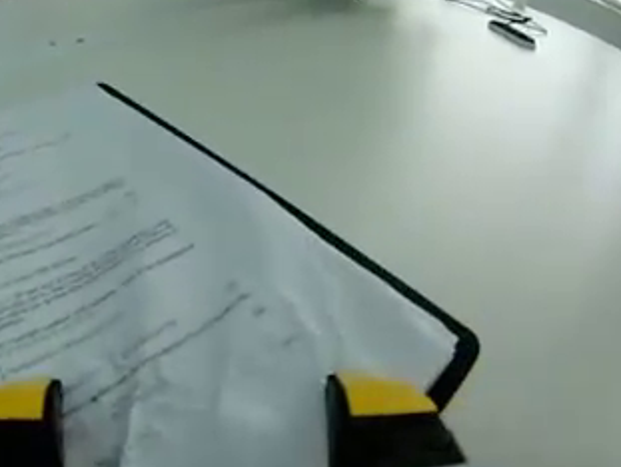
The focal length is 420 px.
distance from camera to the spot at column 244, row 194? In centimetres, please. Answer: Around 19.3 centimeters
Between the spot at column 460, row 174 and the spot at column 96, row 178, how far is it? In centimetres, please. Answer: Around 21.6 centimeters
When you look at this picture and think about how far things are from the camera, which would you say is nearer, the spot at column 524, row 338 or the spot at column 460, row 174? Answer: The spot at column 524, row 338
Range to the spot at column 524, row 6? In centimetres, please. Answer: Around 124.5 centimeters
